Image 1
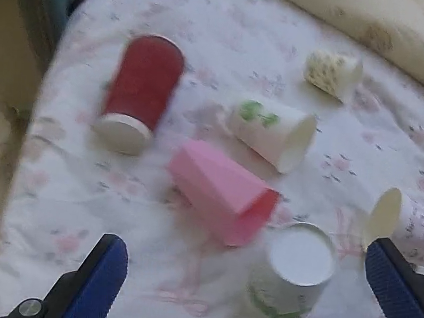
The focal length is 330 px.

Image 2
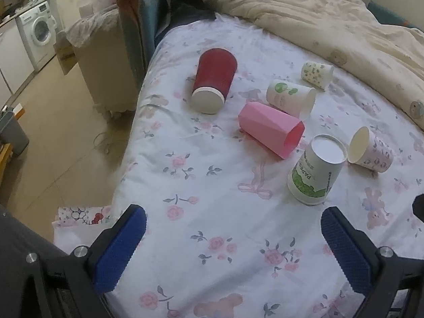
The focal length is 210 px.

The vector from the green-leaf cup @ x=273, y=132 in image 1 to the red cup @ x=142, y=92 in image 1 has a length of 5.7 in.
